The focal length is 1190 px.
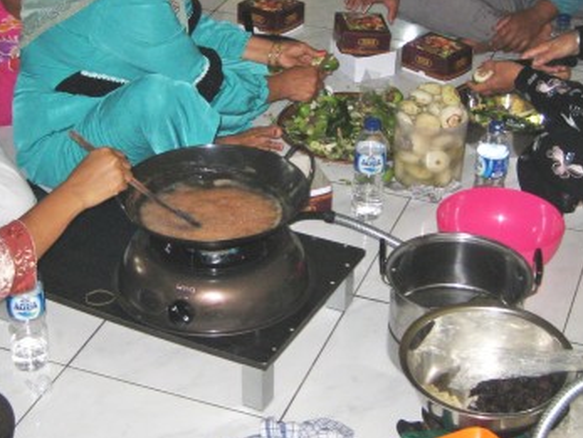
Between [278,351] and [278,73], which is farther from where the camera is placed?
[278,73]

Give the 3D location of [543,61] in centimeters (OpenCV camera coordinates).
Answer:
(70, -44, 331)

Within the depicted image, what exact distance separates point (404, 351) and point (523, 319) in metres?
0.26

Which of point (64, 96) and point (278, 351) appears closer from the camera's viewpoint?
point (278, 351)

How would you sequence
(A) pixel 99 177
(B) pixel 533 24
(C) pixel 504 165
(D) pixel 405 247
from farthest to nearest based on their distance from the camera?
1. (B) pixel 533 24
2. (C) pixel 504 165
3. (D) pixel 405 247
4. (A) pixel 99 177

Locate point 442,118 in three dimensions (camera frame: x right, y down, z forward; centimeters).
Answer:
(39, -26, 305)

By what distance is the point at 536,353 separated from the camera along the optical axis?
90.6 inches

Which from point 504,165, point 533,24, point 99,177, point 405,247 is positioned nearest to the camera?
point 99,177

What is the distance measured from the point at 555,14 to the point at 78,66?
1646 mm

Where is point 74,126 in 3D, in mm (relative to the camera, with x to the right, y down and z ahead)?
(-541, -231, 2964)

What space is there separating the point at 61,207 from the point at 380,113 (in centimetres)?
137

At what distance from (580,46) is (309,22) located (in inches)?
45.0

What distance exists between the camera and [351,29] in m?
3.64

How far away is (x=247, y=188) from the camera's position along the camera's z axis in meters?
2.48

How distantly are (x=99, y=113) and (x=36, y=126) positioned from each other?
0.61 feet

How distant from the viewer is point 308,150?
9.60ft

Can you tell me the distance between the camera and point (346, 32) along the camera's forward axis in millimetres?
3636

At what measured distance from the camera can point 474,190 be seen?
2.88 metres

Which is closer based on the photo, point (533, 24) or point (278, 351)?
point (278, 351)

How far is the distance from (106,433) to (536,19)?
2.04 m

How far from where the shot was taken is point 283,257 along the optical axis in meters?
2.39

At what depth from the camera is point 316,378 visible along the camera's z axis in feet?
8.38

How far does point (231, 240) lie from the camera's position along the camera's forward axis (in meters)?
2.24
